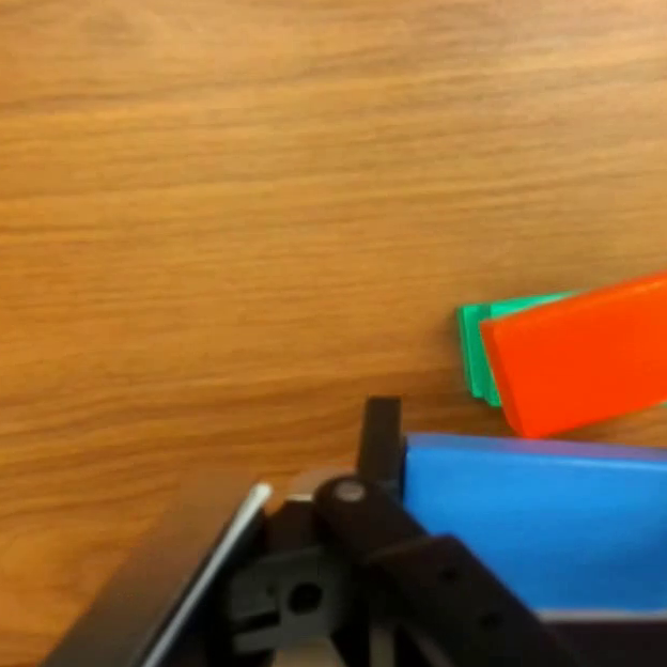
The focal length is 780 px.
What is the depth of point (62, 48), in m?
0.266
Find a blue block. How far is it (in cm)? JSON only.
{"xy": [570, 528], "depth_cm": 14.1}
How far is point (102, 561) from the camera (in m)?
0.278
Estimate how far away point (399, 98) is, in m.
0.268
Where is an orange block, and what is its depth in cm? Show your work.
Pixel: (622, 345)
Edges: (606, 287), (640, 409)
Apparent size = sqrt((640 - 606)**2 + (409 - 287)**2) = 127 px
Physical size ~ 3.0 cm
Depth = focal length * physical size / apparent size = 780 * 3.0 / 127 = 18.4 cm
